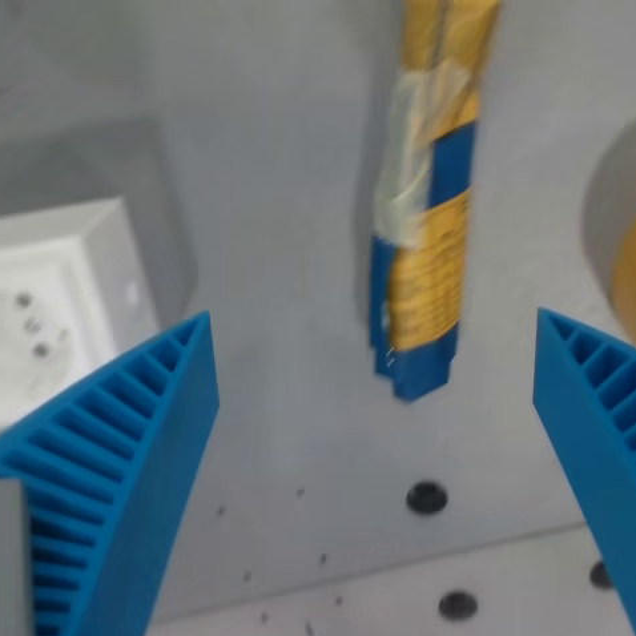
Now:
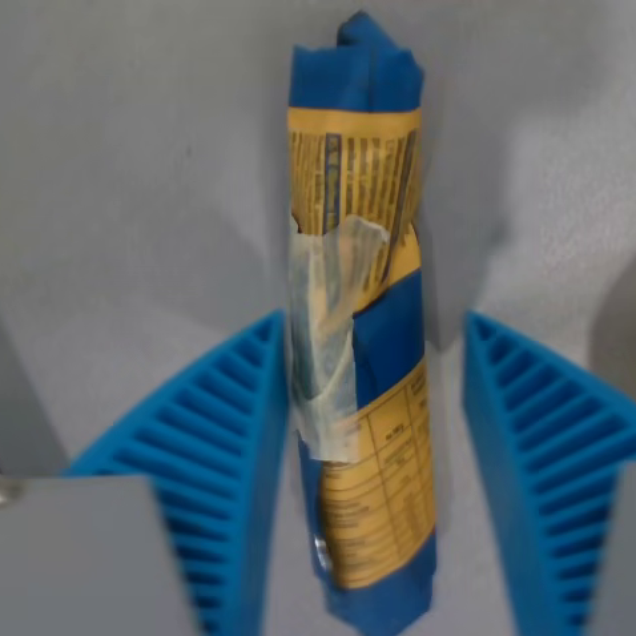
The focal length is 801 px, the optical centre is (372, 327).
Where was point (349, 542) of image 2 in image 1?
[403, 312]
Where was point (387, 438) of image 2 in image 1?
[440, 238]
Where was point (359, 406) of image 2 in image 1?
[428, 207]
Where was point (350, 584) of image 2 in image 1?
[400, 345]
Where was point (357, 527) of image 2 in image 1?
[411, 300]
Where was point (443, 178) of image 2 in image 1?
[500, 55]
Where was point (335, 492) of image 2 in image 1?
[400, 273]
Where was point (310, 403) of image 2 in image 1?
[394, 201]
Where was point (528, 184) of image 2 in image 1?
[560, 66]
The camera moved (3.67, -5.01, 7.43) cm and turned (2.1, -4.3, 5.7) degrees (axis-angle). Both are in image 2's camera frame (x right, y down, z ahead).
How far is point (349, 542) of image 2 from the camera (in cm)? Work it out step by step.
Match in image 1: (403, 312)
Lens distortion: small
Without the rotation = (403, 312) rotated by (-2.1, 4.3, -5.7) degrees = (463, 335)
Parallax in y = 335 - 542 = -207 px
Pixels from centre = 335 - 327 = 8 px
Depth = (focal length * move down - pixels from centre * move ahead) / parallax = (801 * (-5.01) - 8 * 7.43) / (-207) = (-4013.01 - 59.44) / (-207) = -4072.45 / (-207) = 19.7 cm
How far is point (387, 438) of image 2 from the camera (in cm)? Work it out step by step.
Match in image 1: (440, 238)
Lens distortion: small
Without the rotation = (440, 238) rotated by (-2.1, 4.3, -5.7) degrees = (493, 258)
Parallax in y = 258 - 438 = -180 px
Pixels from centre = 258 - 327 = -69 px
Depth = (focal length * move down - pixels from centre * move ahead) / parallax = (801 * (-5.01) - (-69) * 7.43) / (-180) = (-4013.01 - (-512.67)) / (-180) = -3500.34 / (-180) = 19.4 cm
